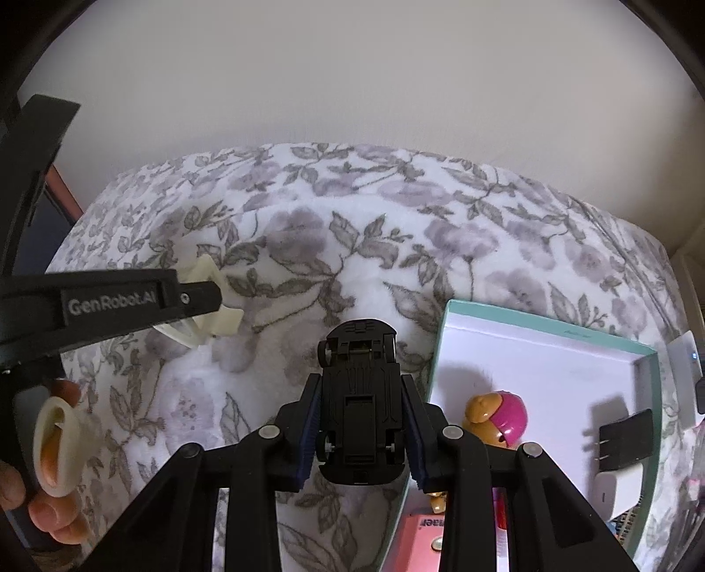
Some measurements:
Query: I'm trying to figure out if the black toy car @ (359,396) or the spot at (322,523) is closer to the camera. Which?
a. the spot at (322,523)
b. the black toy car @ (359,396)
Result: b. the black toy car @ (359,396)
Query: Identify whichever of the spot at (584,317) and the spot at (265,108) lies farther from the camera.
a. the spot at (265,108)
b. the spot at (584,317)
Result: a. the spot at (265,108)
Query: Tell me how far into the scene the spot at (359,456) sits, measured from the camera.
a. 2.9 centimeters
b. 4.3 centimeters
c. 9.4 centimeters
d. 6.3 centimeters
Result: c. 9.4 centimeters
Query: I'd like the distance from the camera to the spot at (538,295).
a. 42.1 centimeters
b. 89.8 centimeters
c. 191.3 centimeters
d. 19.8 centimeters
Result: d. 19.8 centimeters
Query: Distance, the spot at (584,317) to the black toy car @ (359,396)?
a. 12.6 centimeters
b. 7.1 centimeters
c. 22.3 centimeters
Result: c. 22.3 centimeters
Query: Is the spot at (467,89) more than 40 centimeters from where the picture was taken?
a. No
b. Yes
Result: a. No
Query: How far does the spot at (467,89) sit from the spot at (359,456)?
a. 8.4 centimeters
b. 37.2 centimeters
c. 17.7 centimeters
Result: b. 37.2 centimeters
